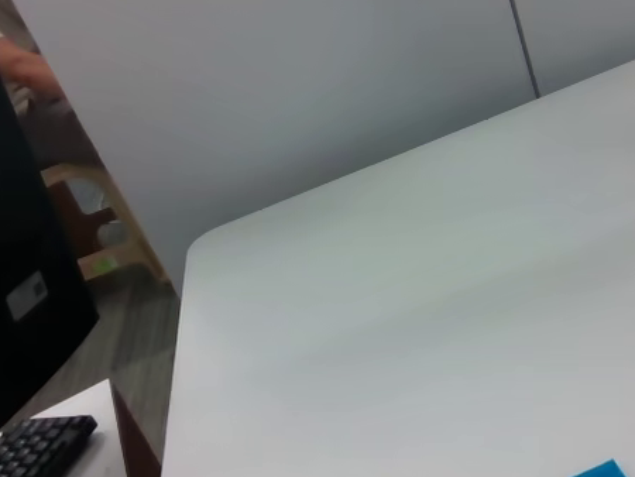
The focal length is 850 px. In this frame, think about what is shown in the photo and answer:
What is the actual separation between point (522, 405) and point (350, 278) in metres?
0.199

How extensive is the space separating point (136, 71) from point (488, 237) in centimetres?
36.4

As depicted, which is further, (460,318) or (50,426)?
(50,426)

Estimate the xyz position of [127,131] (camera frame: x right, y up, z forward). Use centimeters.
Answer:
(-17.2, 9.7, 79.0)

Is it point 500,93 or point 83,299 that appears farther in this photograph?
point 83,299

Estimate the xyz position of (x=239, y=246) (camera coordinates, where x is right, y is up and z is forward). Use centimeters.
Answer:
(-6.5, -0.7, 71.9)

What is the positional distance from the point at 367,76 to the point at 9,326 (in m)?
0.419

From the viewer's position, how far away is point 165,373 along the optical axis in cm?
201.9

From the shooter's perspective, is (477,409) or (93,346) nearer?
(477,409)

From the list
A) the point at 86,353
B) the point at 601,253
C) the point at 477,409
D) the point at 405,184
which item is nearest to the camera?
the point at 477,409

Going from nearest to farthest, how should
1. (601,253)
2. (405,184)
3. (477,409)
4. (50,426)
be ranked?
(477,409) → (601,253) → (405,184) → (50,426)

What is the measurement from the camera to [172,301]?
2321 millimetres

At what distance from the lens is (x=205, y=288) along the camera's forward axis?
67.7 centimetres

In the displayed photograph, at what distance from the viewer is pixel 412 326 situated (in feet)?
1.712

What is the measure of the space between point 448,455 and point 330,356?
0.420 feet

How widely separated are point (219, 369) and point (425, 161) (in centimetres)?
26.2

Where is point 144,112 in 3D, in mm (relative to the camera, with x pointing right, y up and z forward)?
(-155, 114, 781)

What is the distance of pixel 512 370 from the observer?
1.487 ft

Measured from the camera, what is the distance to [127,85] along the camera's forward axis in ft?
2.525

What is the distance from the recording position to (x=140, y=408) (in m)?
1.933

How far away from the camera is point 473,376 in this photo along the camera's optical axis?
461 millimetres

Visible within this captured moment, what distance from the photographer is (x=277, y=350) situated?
1.839 feet

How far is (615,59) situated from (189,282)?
16.83 inches
